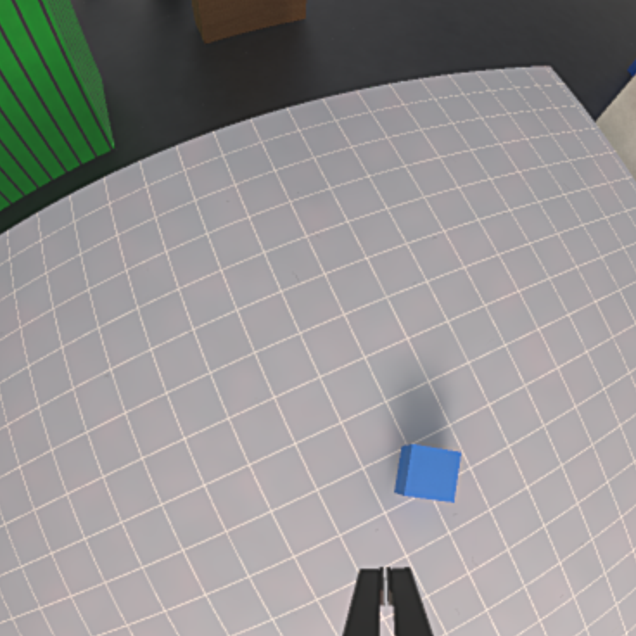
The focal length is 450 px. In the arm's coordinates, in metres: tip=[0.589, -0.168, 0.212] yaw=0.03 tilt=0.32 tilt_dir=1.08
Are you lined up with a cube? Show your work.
Cube: at (427, 472)
Spot straight below the gripper: (351, 527)
Offset right in the image: about 0.040 m
Offset up in the image: about 0.032 m
Image right, in the arm's axes = (cos(yaw), sin(yaw)) = (cos(0.03), sin(0.03)) = (1.000, 0.030)
Image up, in the arm's axes = (-sin(yaw), cos(yaw)) = (-0.030, 1.000)
Move = offset right * image right + offset up * image up = 0.040 * (1.000, 0.030) + 0.032 * (-0.030, 1.000) = (0.039, 0.033) m
Goal = tip + move = (0.589, -0.168) + (0.039, 0.033) = (0.628, -0.135) m
Length of the move = sqrt(0.039^2 + 0.033^2) = 0.051 m
Lined up (within 0.02 m)? 0.051 >= 0.02, so no
